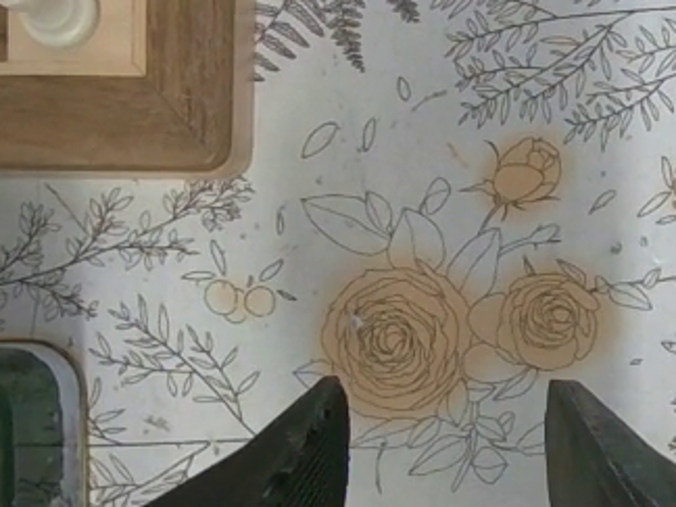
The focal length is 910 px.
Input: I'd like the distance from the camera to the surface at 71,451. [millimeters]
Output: ~248 mm
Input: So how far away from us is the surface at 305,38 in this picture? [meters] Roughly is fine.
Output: ~0.25 m
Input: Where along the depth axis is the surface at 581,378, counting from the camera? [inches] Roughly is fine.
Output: ~9 in
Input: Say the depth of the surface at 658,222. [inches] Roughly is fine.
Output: ~9 in
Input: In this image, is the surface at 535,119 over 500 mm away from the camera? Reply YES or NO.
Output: NO
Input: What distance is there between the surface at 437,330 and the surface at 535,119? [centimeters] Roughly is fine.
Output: ~6 cm
